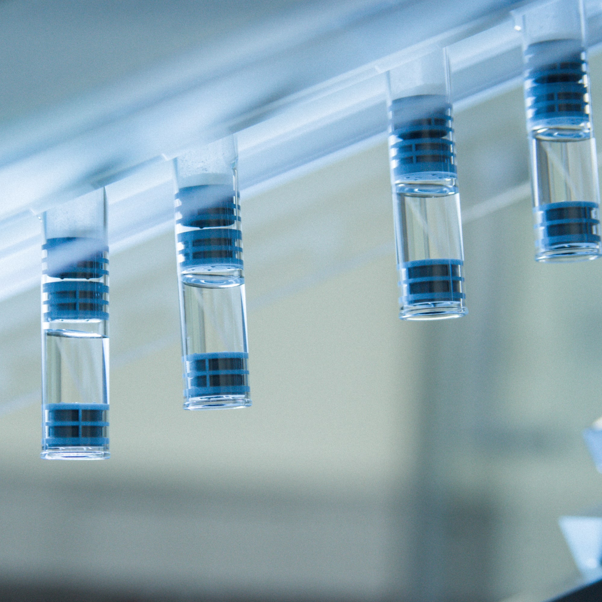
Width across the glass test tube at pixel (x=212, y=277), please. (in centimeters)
1.0
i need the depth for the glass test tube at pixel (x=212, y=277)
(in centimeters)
24.6
